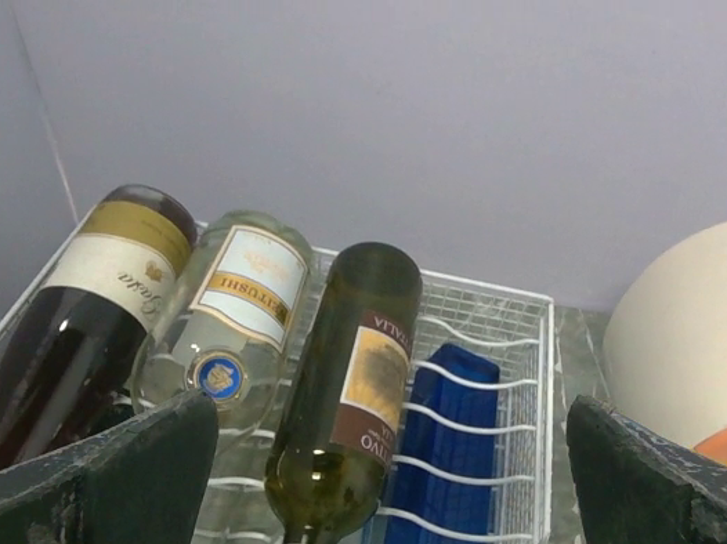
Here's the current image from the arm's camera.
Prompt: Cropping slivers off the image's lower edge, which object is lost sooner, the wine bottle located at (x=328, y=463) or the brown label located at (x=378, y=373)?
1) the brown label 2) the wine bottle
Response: 2) the wine bottle

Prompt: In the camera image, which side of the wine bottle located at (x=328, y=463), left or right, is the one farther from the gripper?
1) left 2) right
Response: 1) left

